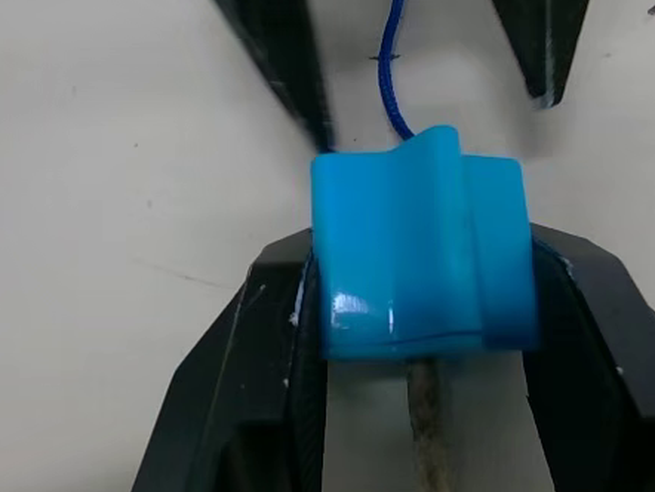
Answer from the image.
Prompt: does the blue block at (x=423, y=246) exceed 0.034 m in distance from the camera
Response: yes

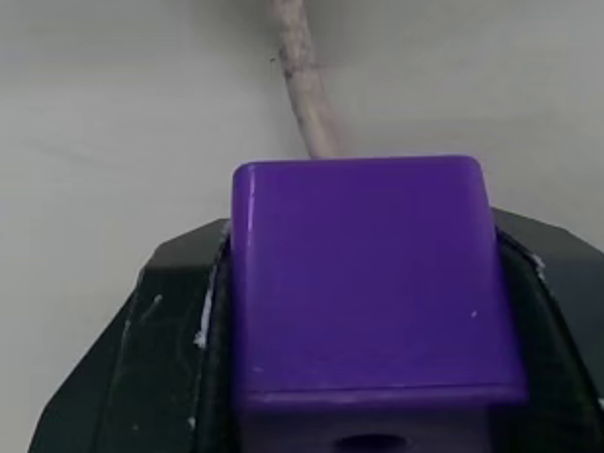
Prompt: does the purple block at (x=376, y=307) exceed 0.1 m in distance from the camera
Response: no

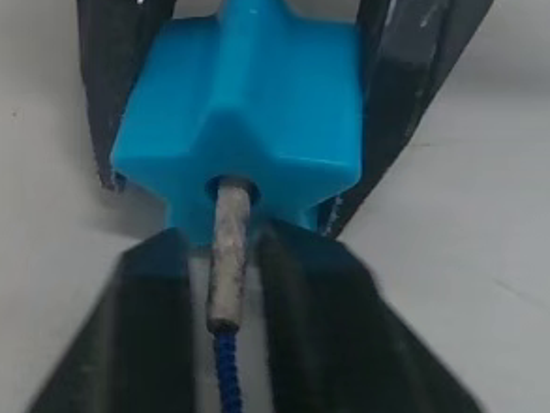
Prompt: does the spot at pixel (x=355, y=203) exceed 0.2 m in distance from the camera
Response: no

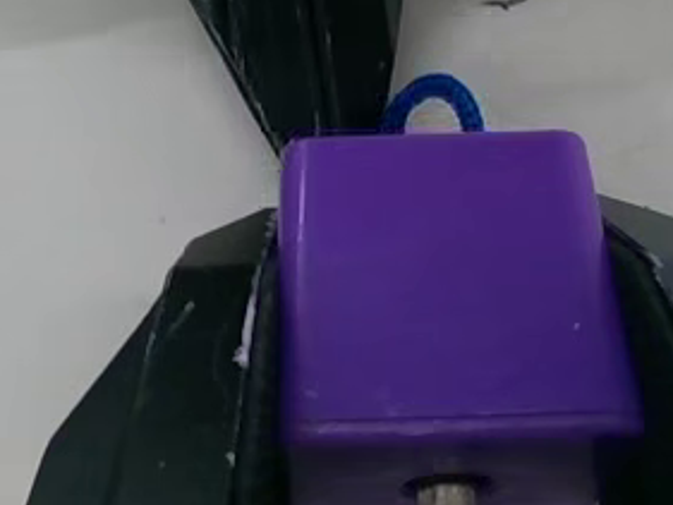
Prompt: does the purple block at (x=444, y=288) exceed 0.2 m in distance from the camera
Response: no

